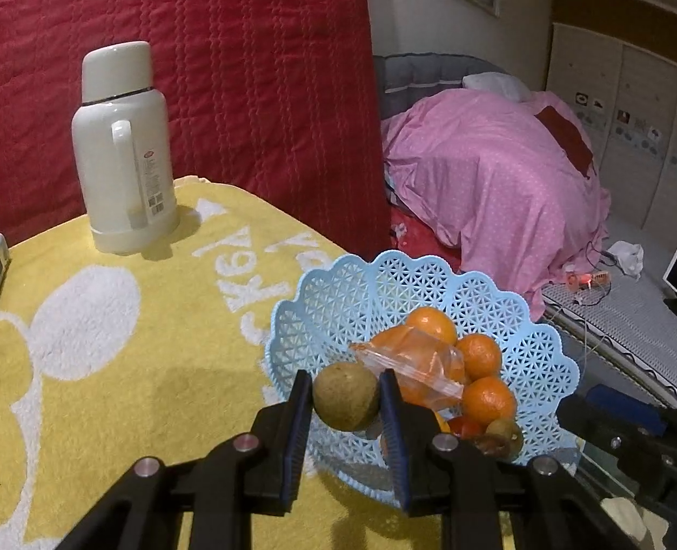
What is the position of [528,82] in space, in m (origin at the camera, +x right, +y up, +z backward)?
(1.827, 1.916, -2.454)

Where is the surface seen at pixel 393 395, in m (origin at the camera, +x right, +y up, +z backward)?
(0.017, -0.038, -0.100)

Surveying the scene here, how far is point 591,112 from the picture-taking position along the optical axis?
240.0 centimetres

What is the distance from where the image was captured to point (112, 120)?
0.833 feet

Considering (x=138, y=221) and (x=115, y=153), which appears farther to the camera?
(x=138, y=221)

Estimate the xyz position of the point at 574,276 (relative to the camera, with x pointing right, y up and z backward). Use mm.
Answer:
(813, 6, -939)

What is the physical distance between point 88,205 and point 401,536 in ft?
1.445

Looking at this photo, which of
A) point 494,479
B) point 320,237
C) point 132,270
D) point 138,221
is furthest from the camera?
point 320,237

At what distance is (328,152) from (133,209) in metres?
0.831

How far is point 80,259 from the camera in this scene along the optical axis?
1.039ft

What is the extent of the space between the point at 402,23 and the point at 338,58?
89.7 centimetres

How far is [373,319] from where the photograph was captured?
26.7cm

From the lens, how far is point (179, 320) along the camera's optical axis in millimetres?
262

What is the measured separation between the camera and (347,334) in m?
0.251

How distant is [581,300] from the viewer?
0.874 meters

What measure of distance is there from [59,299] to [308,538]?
326 mm

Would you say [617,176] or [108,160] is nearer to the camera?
[108,160]

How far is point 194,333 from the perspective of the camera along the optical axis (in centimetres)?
25.4

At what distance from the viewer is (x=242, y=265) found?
33.2 cm

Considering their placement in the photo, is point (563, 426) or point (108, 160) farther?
point (108, 160)

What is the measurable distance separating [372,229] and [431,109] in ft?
2.121

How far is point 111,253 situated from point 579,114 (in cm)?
395.1

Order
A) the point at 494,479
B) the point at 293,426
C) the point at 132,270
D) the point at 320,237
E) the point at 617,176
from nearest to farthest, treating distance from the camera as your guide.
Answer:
the point at 494,479
the point at 293,426
the point at 132,270
the point at 320,237
the point at 617,176
